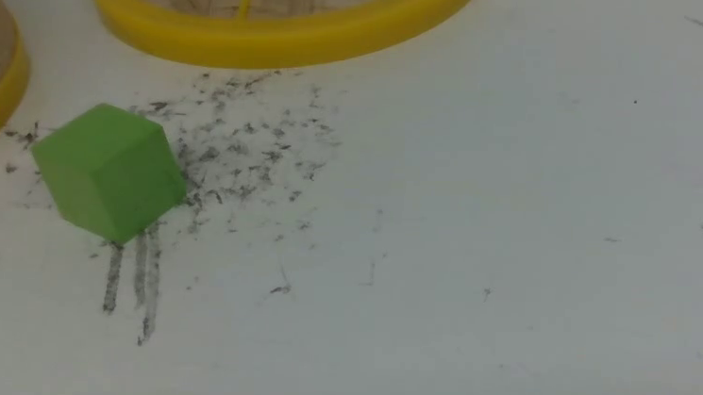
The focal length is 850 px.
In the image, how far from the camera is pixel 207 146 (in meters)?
0.388

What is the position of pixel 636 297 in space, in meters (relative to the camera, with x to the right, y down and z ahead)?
(0.098, 0.034, 0.283)

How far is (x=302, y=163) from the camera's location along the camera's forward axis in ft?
1.211

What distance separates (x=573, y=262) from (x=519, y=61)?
0.142 metres

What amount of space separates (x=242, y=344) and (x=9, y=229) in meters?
0.122

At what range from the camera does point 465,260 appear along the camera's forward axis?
1.015 feet

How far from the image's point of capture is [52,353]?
0.302m

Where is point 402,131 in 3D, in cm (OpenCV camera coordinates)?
(2.2, -2.9, 37.9)

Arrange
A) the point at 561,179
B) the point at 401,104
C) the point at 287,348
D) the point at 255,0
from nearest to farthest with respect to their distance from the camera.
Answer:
1. the point at 287,348
2. the point at 561,179
3. the point at 401,104
4. the point at 255,0

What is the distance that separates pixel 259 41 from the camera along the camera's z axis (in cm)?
42.5

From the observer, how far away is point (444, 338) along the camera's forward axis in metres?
0.282

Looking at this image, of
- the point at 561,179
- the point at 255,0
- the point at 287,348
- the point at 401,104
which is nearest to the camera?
the point at 287,348

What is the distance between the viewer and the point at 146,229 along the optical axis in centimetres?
34.7

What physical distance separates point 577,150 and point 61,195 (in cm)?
20.4

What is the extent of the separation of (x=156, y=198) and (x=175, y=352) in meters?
0.076

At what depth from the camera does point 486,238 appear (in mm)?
317

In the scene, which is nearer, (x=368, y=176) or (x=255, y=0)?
(x=368, y=176)

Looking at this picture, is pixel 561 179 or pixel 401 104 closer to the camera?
pixel 561 179

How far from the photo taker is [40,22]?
49.9 centimetres

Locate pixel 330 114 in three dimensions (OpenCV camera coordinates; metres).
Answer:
(-0.009, -0.037, 0.395)

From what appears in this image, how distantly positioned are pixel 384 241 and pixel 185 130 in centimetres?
12.3

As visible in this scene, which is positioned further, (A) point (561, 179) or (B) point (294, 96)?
(B) point (294, 96)

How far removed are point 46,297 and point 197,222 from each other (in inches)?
2.37
